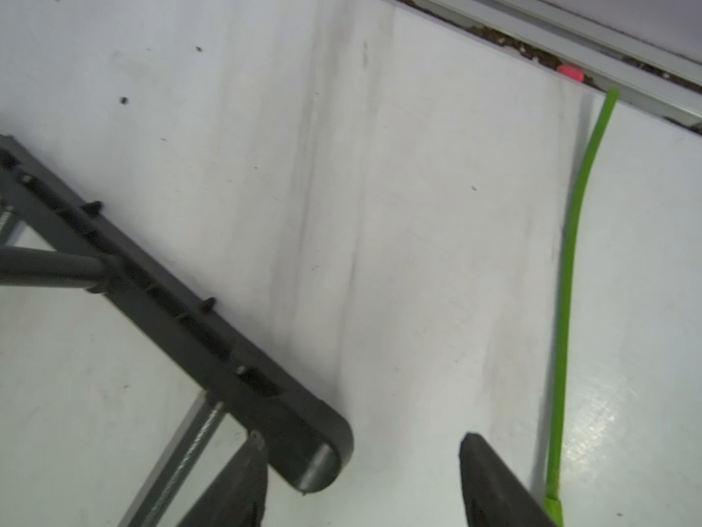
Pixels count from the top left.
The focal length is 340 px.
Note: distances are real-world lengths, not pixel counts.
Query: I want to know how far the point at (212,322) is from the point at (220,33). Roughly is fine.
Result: About 174 mm.
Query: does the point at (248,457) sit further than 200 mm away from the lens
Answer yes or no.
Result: No.
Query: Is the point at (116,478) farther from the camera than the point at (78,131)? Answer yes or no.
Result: No.
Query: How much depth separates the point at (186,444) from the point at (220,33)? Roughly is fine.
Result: About 49 mm.
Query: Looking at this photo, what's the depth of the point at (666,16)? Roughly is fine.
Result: About 171 mm.
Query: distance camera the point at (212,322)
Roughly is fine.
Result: About 185 mm.
